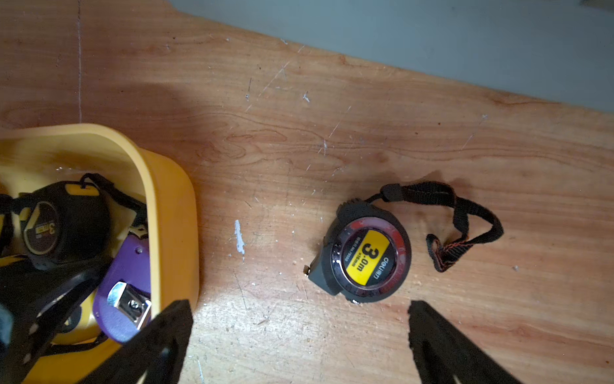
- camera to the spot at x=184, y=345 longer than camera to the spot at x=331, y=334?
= no
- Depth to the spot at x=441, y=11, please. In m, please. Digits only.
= 0.108
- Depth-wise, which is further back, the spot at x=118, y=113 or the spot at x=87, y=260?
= spot at x=118, y=113
